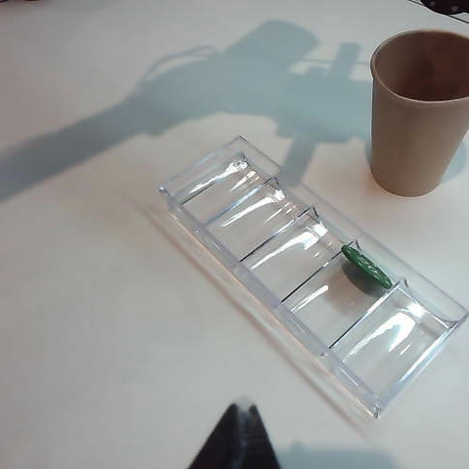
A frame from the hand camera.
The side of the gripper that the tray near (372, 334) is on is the right.
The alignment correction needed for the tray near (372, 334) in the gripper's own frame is 6.0 cm to the right and 11.3 cm down.
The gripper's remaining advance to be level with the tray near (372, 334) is 13.8 cm.
